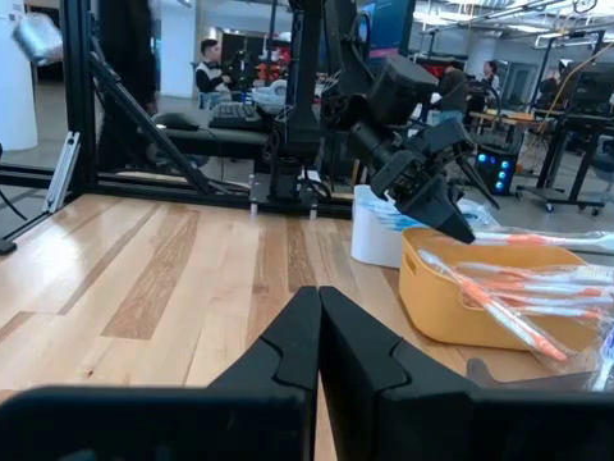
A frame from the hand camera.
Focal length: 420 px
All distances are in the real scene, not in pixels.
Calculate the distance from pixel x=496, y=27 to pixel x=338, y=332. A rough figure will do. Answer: 4.95m
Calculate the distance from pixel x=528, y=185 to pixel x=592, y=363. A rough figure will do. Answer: 4.72m
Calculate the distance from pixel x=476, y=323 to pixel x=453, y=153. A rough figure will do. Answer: 0.19m
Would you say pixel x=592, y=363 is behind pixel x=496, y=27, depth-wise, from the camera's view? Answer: no
